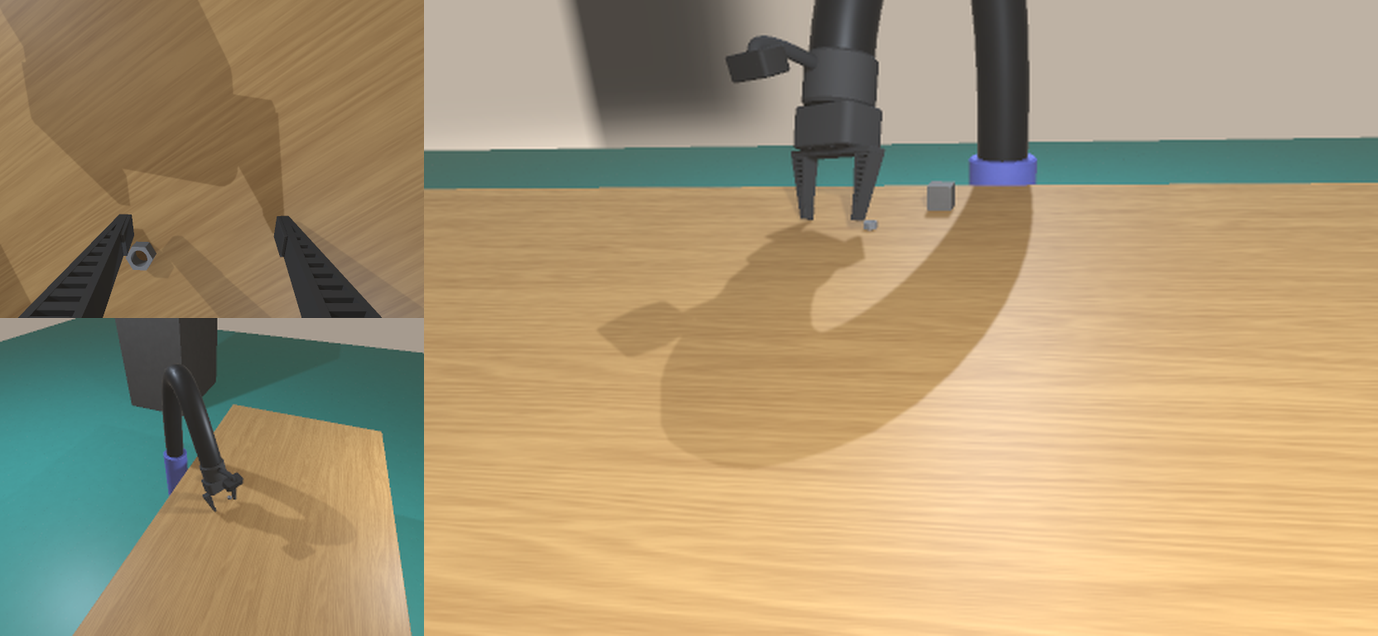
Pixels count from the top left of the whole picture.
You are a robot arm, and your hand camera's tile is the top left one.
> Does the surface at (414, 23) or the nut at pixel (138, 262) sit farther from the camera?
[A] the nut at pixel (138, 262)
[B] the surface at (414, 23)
A
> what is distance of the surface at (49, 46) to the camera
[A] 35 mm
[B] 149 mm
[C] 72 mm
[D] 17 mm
B
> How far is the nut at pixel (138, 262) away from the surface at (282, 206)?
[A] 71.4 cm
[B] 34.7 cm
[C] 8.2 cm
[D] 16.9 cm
C
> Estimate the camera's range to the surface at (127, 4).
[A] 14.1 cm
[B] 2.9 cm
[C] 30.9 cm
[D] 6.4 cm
A
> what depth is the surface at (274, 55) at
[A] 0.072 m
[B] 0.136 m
B
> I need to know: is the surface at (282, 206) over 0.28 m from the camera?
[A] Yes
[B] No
B
